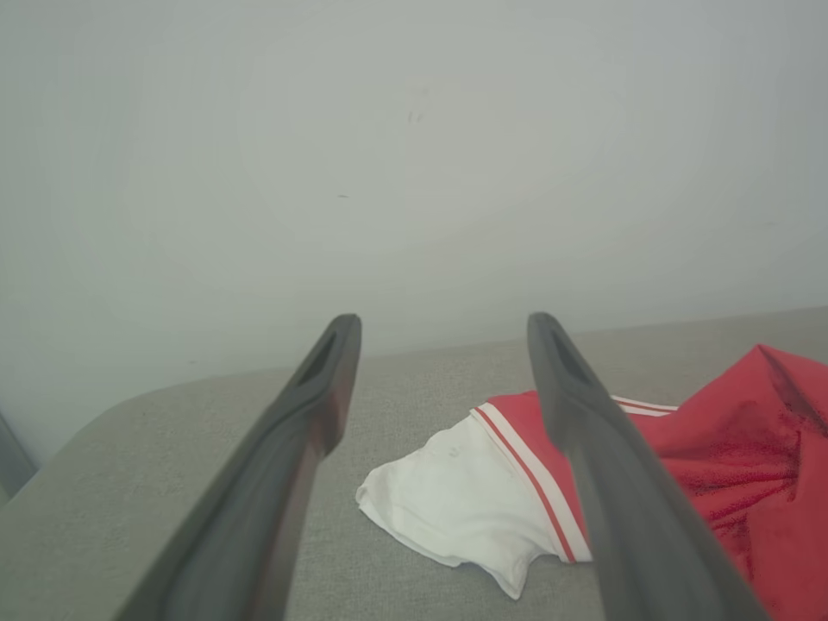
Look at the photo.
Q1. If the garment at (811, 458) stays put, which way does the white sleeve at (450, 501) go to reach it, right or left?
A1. right

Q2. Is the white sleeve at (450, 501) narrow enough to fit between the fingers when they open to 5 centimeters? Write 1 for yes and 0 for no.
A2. 0

